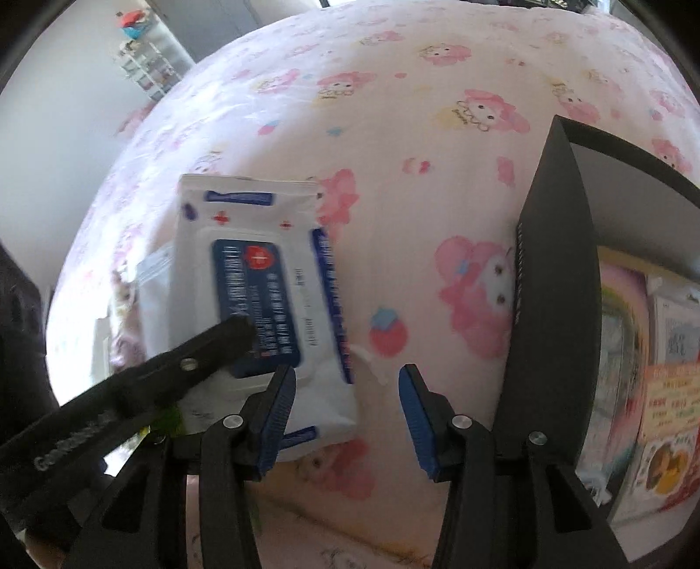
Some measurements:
nearer the camera, point (439, 284) or point (142, 203) = point (439, 284)
estimated depth of point (371, 299) = 7.8 inches
distance from camera to point (337, 93) = 11.4 inches
